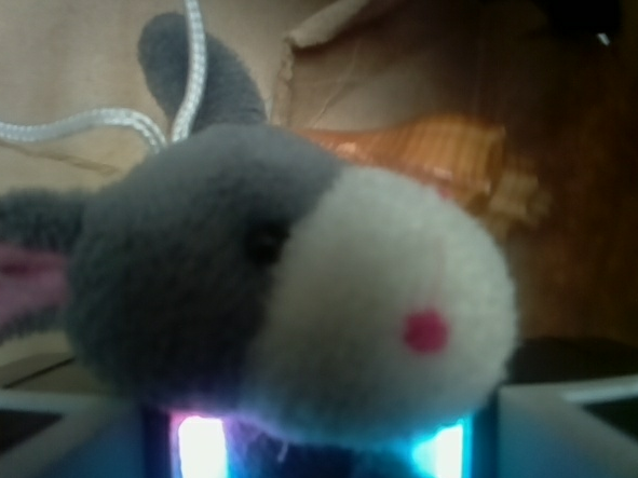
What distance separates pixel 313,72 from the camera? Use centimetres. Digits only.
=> 8
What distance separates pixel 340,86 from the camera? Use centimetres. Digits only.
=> 9
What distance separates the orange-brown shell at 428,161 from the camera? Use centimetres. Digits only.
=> 7
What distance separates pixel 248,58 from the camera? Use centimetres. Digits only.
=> 8
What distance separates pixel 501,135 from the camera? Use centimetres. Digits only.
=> 7
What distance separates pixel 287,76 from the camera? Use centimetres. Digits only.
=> 8
